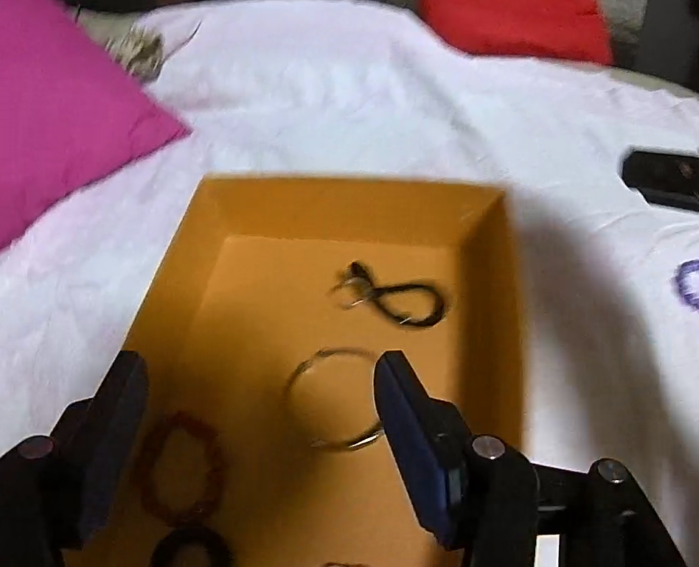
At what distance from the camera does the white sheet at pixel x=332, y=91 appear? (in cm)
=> 53.4 cm
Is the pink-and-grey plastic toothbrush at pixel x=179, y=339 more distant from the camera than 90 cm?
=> Not in view
